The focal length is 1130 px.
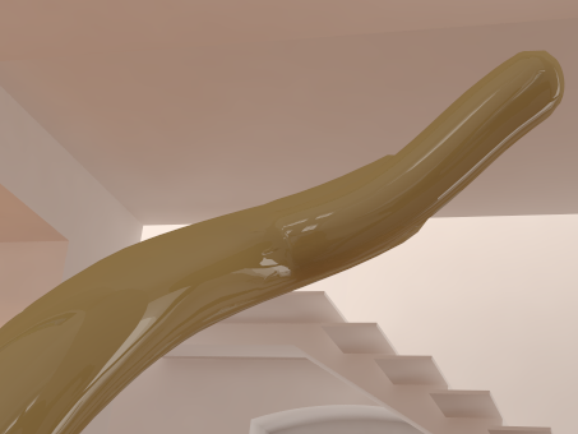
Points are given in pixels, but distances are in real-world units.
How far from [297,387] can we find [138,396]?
108 centimetres

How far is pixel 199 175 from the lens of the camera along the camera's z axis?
18.5 feet

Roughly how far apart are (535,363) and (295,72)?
2756 mm

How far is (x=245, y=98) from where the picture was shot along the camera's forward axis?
4.91 m

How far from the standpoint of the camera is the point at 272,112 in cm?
499

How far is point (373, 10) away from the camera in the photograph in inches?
138

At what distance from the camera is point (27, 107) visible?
5.22 meters

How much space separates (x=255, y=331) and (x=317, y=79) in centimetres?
215

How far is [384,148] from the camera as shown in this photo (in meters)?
5.17

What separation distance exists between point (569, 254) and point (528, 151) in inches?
75.2

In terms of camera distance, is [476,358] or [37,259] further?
[476,358]

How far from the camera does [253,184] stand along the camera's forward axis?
567 cm

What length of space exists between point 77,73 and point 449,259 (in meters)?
2.96

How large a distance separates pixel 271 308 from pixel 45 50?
101 inches

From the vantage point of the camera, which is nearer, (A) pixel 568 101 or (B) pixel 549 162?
(A) pixel 568 101

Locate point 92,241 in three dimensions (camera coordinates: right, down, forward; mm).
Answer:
(-990, 129, 5769)

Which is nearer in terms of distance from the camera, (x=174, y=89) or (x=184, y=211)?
(x=174, y=89)

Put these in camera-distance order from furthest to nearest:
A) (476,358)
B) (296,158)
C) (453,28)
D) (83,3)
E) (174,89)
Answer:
(476,358) > (296,158) > (174,89) > (453,28) > (83,3)

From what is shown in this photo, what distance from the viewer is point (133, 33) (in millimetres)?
3799

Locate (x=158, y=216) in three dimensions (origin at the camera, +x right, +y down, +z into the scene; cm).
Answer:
(-70, 0, 618)

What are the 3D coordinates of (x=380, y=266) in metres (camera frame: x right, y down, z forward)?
(0.58, 0.31, 7.12)

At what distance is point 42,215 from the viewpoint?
5340 mm

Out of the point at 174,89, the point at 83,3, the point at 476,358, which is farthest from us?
the point at 476,358
